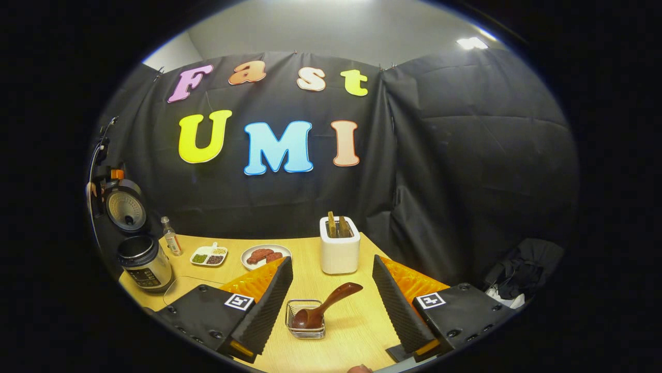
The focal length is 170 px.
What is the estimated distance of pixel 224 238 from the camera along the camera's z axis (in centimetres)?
77.2

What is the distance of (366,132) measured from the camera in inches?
41.23

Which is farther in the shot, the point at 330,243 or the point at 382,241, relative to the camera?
the point at 382,241

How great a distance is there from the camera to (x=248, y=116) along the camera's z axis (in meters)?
0.760

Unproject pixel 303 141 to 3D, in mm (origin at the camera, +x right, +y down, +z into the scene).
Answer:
(-159, -310, 896)

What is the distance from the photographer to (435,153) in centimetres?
77.0

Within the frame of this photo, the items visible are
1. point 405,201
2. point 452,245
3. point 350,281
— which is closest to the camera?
point 350,281

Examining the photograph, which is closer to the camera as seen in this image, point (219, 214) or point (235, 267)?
point (235, 267)

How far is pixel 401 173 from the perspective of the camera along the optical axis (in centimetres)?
100.1

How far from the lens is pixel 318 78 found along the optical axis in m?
0.896

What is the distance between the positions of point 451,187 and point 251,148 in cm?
107.4

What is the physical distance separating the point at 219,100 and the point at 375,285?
4.102 feet

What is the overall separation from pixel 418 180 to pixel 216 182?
113.5 centimetres

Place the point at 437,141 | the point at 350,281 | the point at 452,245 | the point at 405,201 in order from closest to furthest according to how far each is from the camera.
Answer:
1. the point at 350,281
2. the point at 452,245
3. the point at 437,141
4. the point at 405,201

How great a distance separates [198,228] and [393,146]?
4.450ft

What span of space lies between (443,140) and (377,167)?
0.475m

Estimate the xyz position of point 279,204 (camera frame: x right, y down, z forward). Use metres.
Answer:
(-0.289, 0.096, 0.884)

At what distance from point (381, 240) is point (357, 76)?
138.2cm

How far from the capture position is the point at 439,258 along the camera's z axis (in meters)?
0.689

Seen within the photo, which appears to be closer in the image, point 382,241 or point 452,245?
point 452,245

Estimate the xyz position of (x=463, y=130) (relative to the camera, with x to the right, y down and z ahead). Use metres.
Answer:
(0.662, -0.336, 0.586)

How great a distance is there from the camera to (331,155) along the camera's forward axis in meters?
0.969

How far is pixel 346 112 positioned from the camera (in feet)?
3.245
